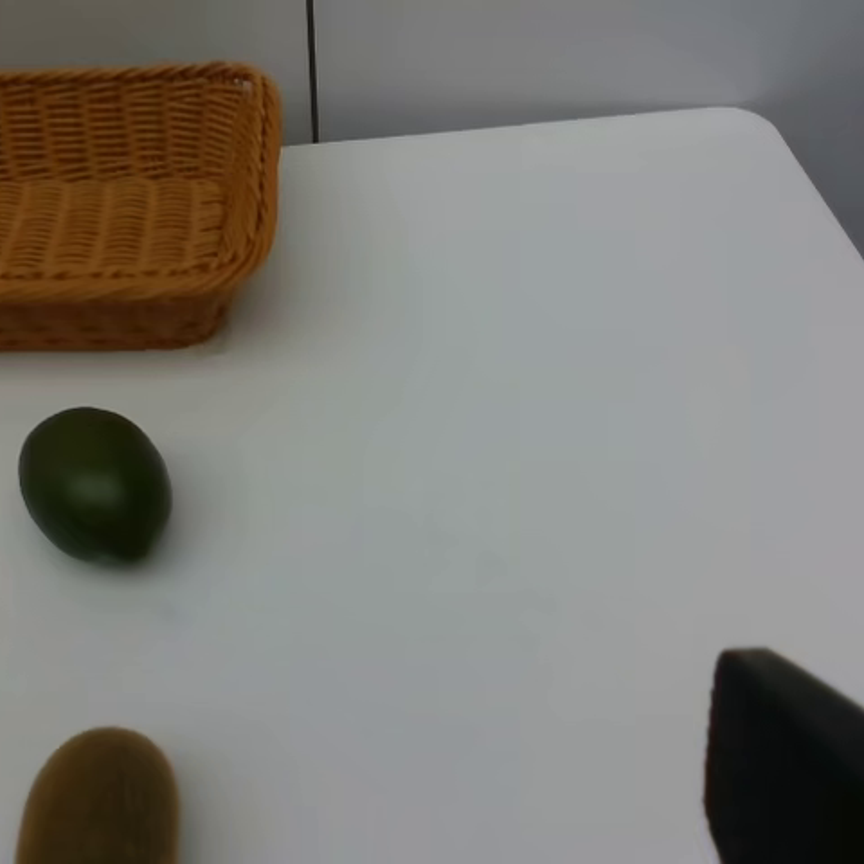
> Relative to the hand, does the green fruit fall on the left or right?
left
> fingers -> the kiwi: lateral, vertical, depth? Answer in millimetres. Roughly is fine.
left: 64 / down: 166 / forward: 179
